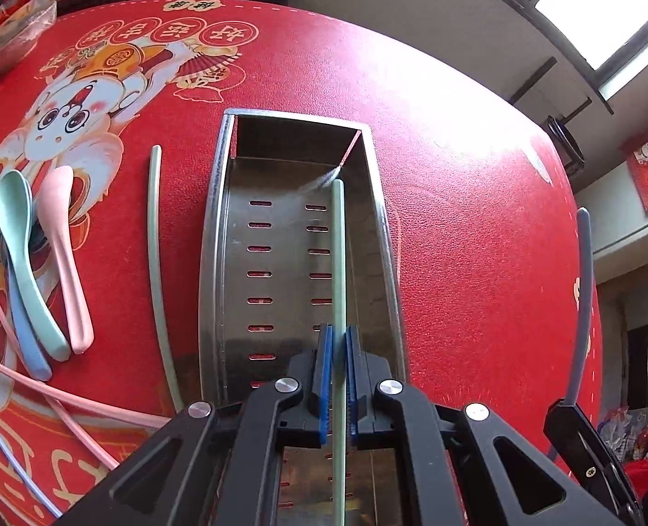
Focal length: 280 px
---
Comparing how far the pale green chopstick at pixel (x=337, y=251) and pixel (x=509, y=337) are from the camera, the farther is pixel (x=509, y=337).
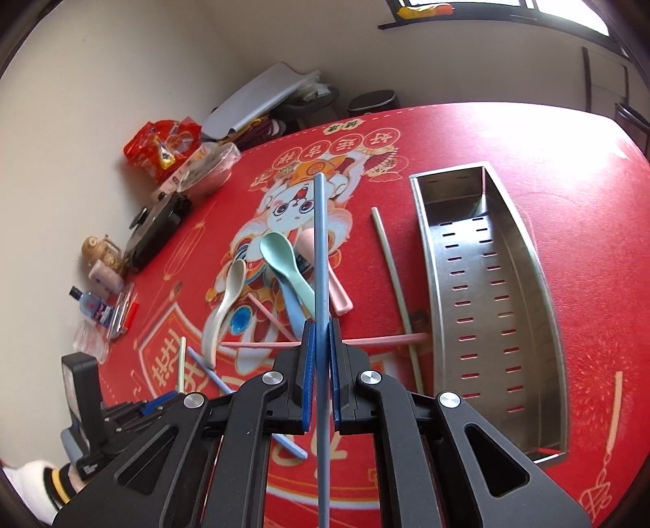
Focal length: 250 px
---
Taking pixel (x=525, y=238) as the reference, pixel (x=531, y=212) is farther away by 5 cm.
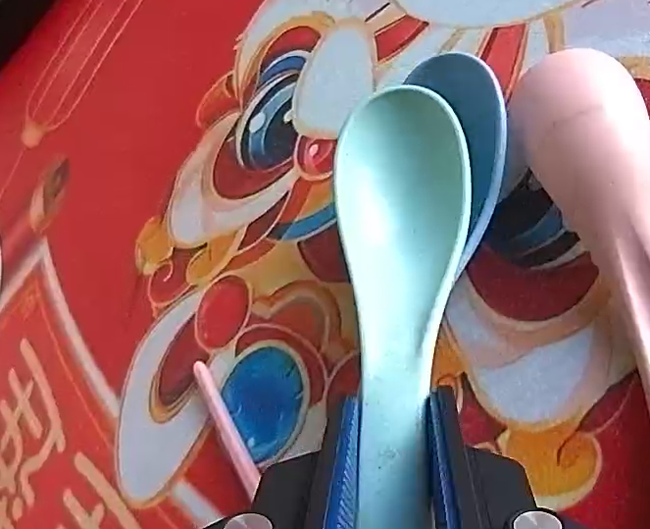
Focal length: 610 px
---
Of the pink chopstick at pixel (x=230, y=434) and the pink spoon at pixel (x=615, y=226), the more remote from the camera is the pink chopstick.
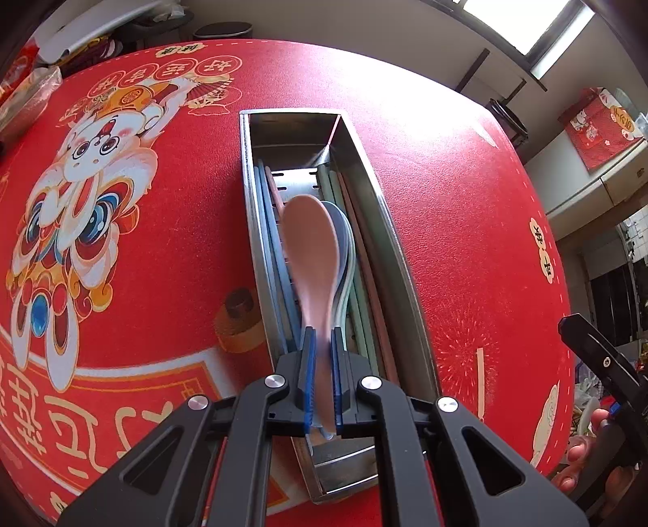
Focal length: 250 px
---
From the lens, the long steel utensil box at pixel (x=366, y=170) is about 17 cm away.
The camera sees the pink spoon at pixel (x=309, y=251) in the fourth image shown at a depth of 13 cm.
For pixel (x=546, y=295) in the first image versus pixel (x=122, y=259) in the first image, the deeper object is pixel (x=546, y=295) in the first image.
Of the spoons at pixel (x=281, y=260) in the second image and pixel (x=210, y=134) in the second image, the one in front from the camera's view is the spoons at pixel (x=281, y=260) in the second image.
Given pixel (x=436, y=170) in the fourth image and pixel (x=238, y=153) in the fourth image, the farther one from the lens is pixel (x=436, y=170) in the fourth image.
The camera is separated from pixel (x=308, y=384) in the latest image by 8 cm.
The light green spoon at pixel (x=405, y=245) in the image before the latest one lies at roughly 14 cm from the camera.
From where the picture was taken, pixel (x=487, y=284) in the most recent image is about 22 cm away.
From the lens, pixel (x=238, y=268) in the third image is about 21 cm away.
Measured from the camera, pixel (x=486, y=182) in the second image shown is 22 cm away.
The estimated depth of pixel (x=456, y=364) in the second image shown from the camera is 16 cm.
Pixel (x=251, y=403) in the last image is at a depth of 7 cm.
